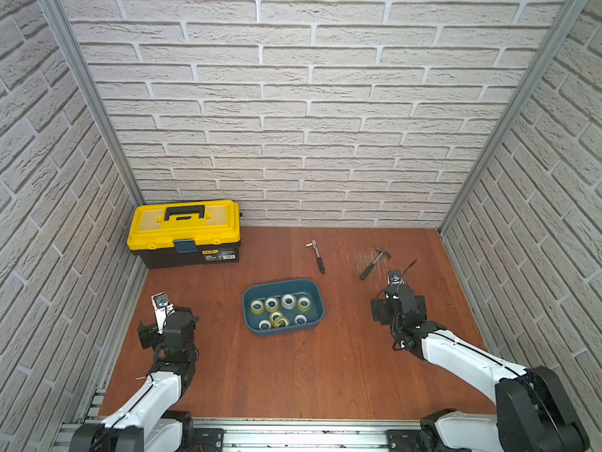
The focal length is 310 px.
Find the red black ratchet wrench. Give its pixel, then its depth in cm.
(321, 264), 111.0 cm
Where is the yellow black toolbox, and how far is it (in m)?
(165, 234), 0.988 m
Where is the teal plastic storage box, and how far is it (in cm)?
(272, 308), 97.8 cm
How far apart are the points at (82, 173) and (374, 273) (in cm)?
95.9
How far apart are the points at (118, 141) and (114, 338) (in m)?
0.622
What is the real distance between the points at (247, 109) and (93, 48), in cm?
40.8
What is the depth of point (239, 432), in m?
0.787
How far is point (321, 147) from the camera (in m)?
1.006
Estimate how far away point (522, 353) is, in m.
0.862
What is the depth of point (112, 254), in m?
1.004
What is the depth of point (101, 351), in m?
0.946
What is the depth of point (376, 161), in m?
1.044
